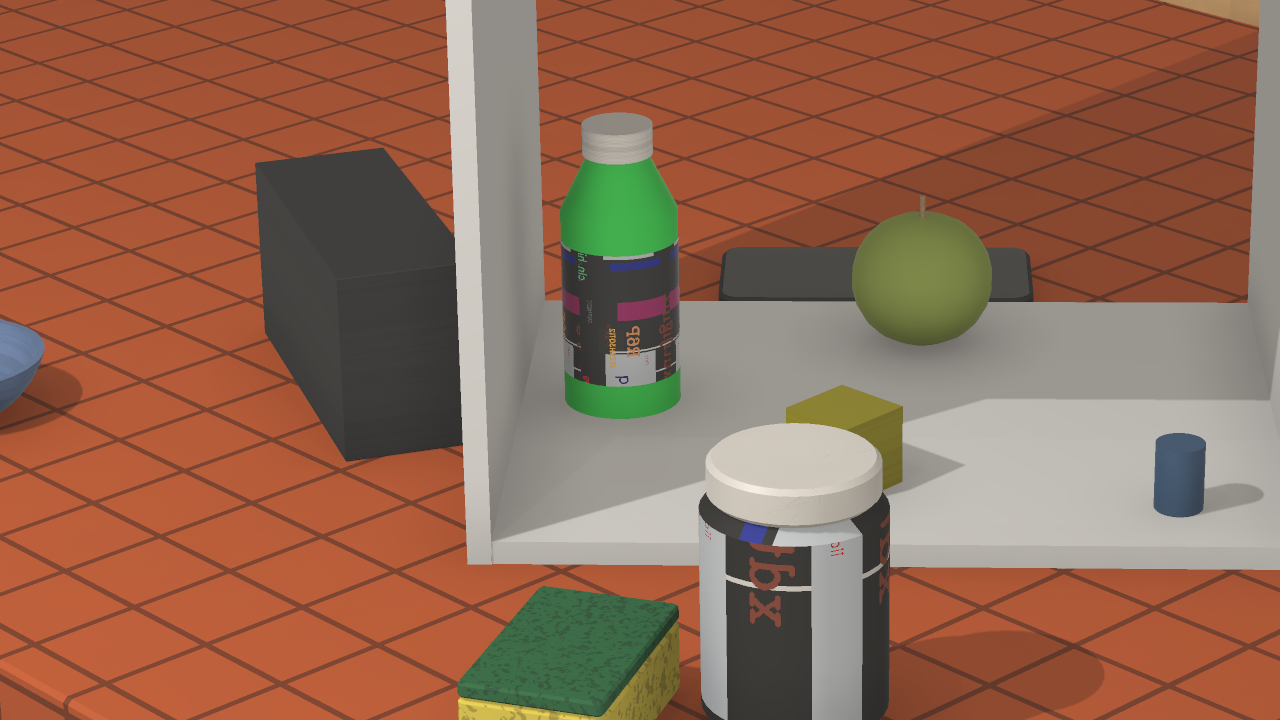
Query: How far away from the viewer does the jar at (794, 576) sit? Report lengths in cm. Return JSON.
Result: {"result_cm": 140}
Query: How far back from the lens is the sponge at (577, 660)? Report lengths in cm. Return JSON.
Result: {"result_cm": 143}
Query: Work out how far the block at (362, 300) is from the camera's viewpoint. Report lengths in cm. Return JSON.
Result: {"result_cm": 166}
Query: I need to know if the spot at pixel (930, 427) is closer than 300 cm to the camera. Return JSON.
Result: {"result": true}
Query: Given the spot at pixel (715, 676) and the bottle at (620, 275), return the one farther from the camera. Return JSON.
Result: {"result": "bottle at (620, 275)"}
